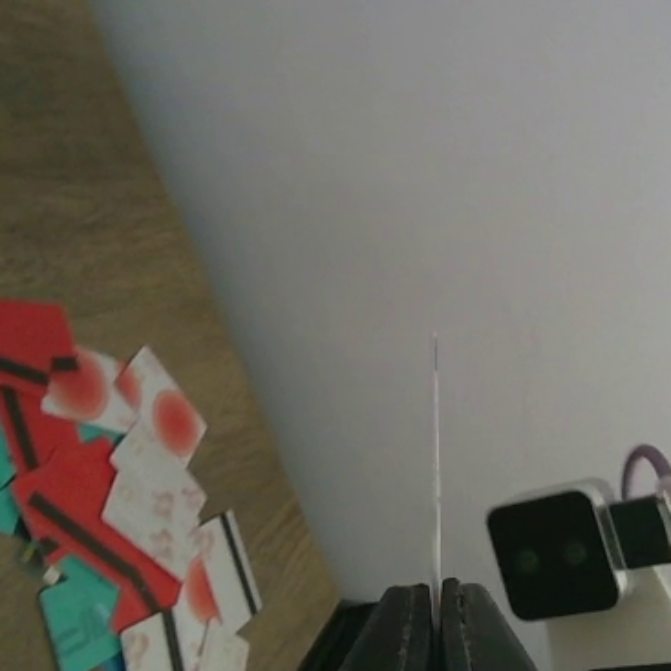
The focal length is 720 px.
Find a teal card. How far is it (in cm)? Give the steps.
Location: (81, 604)
Edge pixels: (68, 556), (98, 666)
Span in the image = sqrt((98 - 68)^2 + (666 - 556)^2) = 114 px
Real span: about 6.8 cm
Distance from the camera = focal length * real span / span in the image = 720 * 6.8 / 114 = 42.9 cm
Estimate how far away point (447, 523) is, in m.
0.716
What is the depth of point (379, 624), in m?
0.077
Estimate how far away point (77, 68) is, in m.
0.567
